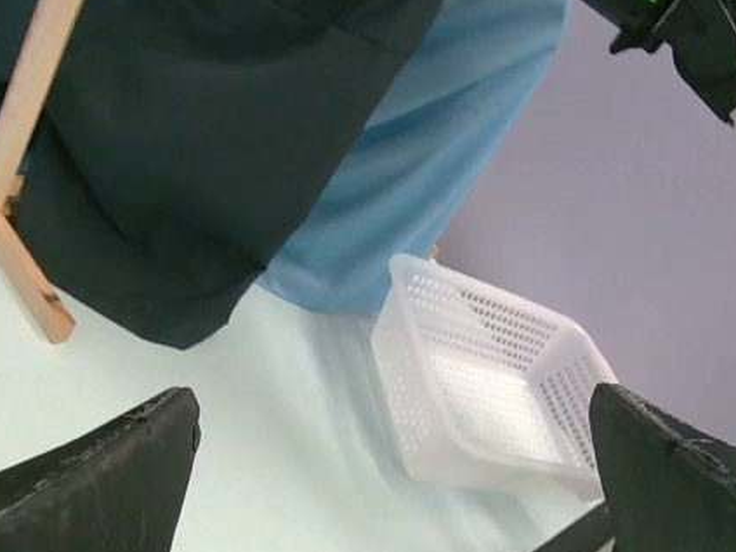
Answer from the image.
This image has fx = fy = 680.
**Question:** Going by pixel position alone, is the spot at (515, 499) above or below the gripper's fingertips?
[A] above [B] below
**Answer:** B

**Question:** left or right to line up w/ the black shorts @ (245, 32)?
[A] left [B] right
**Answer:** A

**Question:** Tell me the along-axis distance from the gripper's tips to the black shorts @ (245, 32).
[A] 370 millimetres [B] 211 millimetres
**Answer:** A

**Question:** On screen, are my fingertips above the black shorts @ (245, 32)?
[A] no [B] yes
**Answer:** A

